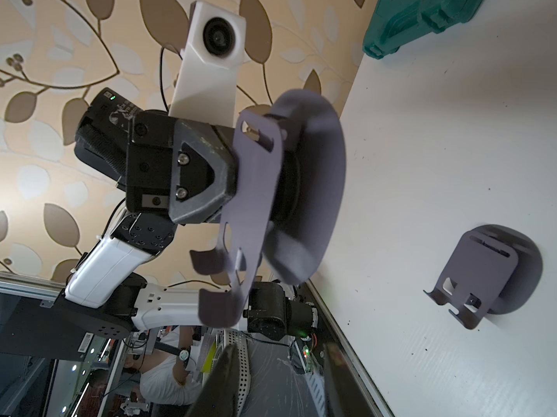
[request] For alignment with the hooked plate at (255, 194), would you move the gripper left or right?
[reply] left
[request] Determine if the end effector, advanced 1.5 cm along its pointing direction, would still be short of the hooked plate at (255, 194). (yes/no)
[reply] yes
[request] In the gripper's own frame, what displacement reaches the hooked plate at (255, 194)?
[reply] 1.1 cm left / 4.7 cm up / 3.6 cm forward
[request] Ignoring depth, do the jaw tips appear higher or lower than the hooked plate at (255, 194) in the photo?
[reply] lower
